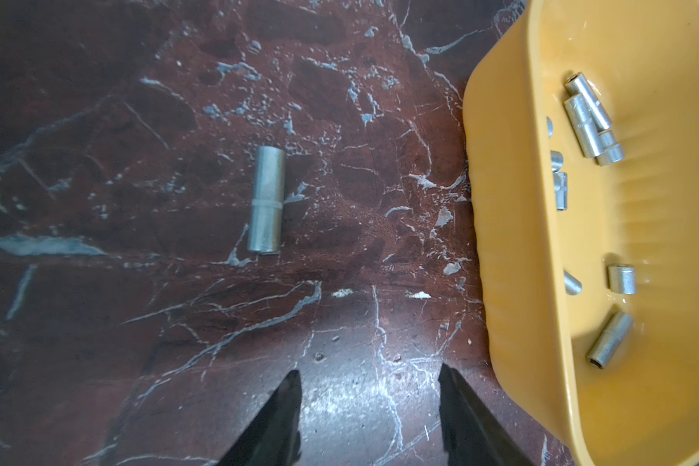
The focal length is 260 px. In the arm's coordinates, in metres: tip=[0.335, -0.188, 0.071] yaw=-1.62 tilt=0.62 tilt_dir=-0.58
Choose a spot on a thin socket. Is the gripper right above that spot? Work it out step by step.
Thin socket: at (617, 327)
Spot straight below the gripper: (339, 333)
Error right in the image ≈ 0.216 m
Error up in the image ≈ -0.013 m (measured in the arm's xy plane; from this camera angle, the point appears above the landing spot)
Image right, in the arm's axes = (cos(yaw), sin(yaw)) = (cos(-1.62), sin(-1.62)) = (-0.049, -0.999)
Image up, in the arm's axes = (-sin(yaw), cos(yaw)) = (0.999, -0.049)
Move = error right × image right + error up × image up = 0.216 × (-0.049, -0.999) + (-0.013) × (0.999, -0.049) = (-0.024, -0.215) m
Goal = tip + move = (0.335, -0.188) + (-0.024, -0.215) = (0.311, -0.403) m
Distance to move = √((-0.024)² + (-0.215)²) = 0.216 m
Lined up (within 0.02 m)? 0.216 ≥ 0.02, so no
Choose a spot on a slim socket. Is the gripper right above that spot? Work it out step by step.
Slim socket: at (578, 86)
Spot straight below the gripper: (339, 333)
Error right in the image ≈ 0.177 m
Error up in the image ≈ 0.158 m
Image right, in the arm's axes = (cos(yaw), sin(yaw)) = (cos(-1.62), sin(-1.62)) = (-0.049, -0.999)
Image up, in the arm's axes = (-sin(yaw), cos(yaw)) = (0.999, -0.049)
Move = error right × image right + error up × image up = 0.177 × (-0.049, -0.999) + 0.158 × (0.999, -0.049) = (0.149, -0.185) m
Goal = tip + move = (0.335, -0.188) + (0.149, -0.185) = (0.484, -0.373) m
Distance to move = √(0.149² + (-0.185)²) = 0.238 m
Lined up (within 0.02 m)? 0.238 ≥ 0.02, so no
